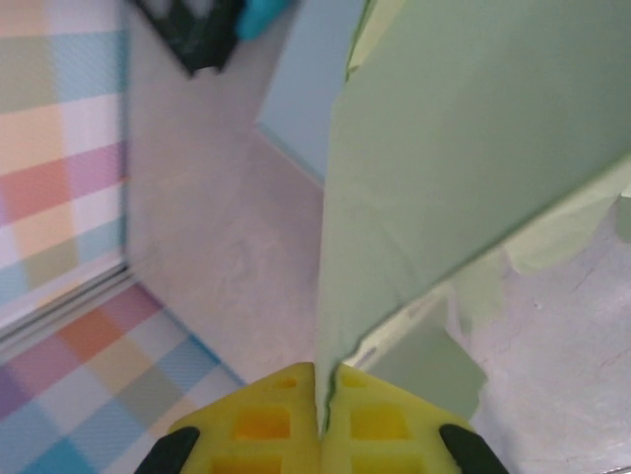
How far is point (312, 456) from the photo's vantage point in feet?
0.185

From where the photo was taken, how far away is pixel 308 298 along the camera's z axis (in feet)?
1.678

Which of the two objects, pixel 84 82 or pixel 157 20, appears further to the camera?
pixel 84 82

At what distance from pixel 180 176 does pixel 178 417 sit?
0.453 meters

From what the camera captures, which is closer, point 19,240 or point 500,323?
point 500,323

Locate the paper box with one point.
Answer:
[473,148]

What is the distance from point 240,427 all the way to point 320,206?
1.195 feet

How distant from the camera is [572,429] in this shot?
373mm

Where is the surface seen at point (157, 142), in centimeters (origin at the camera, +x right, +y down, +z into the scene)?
(-21.7, -13.5, 54.5)

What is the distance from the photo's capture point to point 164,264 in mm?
702

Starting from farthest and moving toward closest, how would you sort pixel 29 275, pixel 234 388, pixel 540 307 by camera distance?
pixel 234 388, pixel 29 275, pixel 540 307

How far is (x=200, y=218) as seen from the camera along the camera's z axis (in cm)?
56.9

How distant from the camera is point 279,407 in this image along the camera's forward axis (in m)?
0.071

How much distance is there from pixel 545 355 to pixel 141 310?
2.448ft

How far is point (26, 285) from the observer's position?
0.661 meters

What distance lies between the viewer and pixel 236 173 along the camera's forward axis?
0.479 meters

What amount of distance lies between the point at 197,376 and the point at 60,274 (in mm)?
322

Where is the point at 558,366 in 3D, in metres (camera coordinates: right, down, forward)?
(0.227, 0.118, 0.351)
